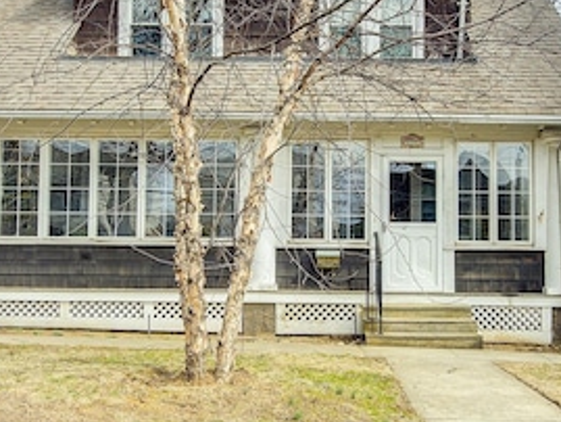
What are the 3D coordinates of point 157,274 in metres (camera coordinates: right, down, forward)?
(-1.96, 1.03, 10.12)

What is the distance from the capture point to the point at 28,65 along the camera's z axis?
412 inches

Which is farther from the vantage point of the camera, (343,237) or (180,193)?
(343,237)

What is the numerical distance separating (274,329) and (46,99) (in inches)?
197

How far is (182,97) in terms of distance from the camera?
4772 mm

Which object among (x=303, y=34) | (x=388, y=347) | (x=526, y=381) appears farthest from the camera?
(x=388, y=347)

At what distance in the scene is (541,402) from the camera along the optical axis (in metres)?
5.50

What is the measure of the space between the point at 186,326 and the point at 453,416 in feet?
7.38

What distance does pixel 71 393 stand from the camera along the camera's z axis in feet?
15.1

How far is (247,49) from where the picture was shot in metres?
4.46

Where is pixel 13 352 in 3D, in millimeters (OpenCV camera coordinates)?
(-2968, 1578, 7070)

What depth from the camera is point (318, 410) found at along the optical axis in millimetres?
4474

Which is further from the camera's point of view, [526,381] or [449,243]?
[449,243]

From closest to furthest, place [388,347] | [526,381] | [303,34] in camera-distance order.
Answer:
1. [303,34]
2. [526,381]
3. [388,347]

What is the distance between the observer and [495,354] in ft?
27.9

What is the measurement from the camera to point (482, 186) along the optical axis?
9.88m

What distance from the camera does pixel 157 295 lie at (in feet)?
32.7

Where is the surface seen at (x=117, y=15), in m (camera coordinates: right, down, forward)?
(-2.62, -3.15, 10.43)

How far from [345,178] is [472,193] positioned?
6.69 ft

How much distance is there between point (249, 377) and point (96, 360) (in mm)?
1959

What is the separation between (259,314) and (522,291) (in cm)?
415

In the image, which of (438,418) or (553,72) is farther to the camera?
(553,72)

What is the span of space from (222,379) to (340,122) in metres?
5.10
